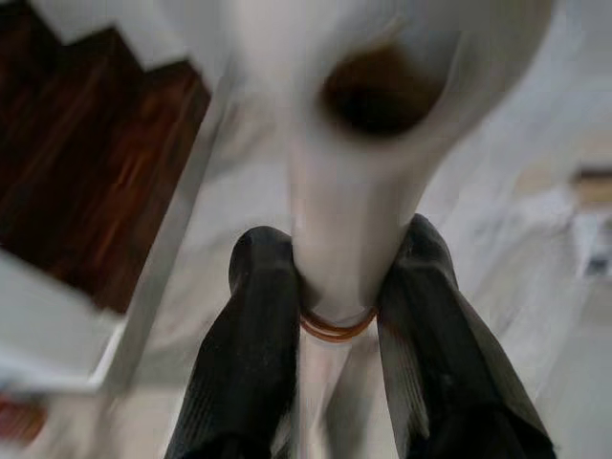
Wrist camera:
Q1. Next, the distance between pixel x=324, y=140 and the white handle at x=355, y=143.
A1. 6 mm.

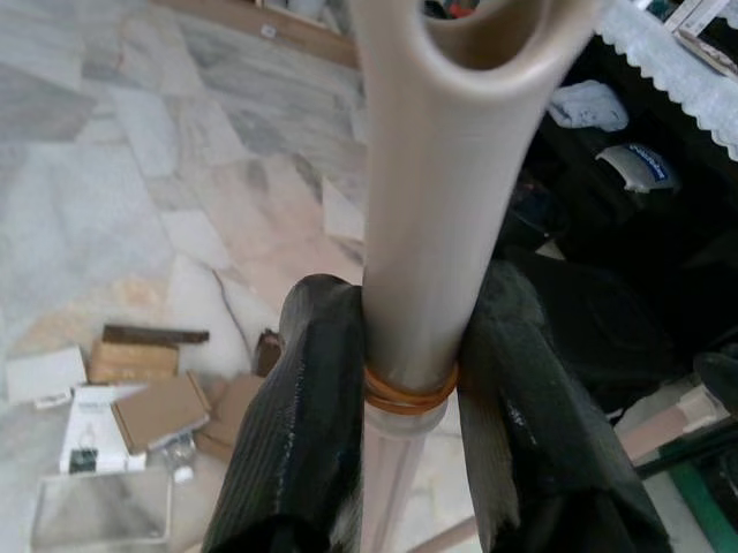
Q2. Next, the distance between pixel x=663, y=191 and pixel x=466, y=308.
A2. 1450 mm.

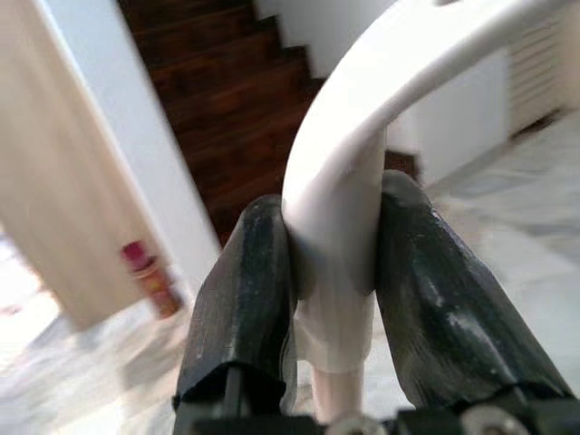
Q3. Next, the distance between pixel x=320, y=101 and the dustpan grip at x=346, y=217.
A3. 22 mm.

